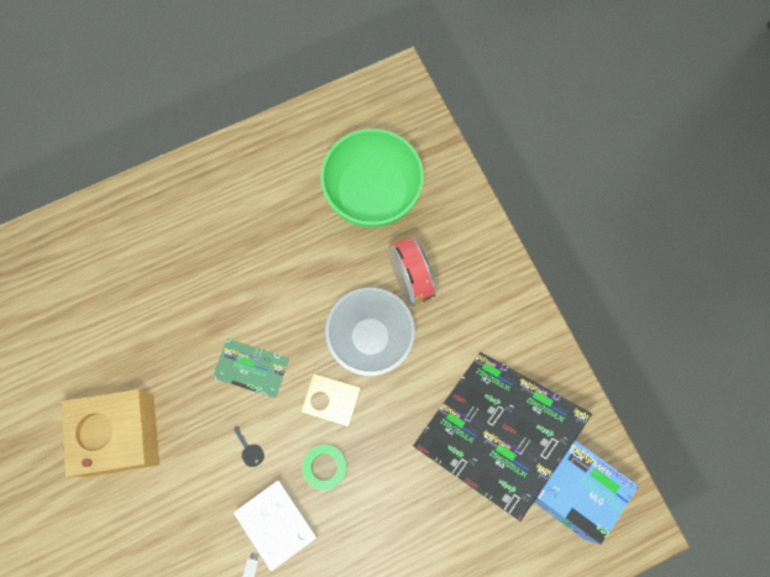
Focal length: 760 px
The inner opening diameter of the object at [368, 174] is 0.124 m.
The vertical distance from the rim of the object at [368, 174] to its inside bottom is 0.046 m.
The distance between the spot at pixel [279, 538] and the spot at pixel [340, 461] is 0.112 m.
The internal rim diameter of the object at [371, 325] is 0.102 m.
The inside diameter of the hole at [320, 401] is 0.025 m.
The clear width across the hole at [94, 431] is 0.044 m.
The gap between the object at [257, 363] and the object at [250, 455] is 0.046 m.
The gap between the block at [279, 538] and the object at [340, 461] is 0.025 m.
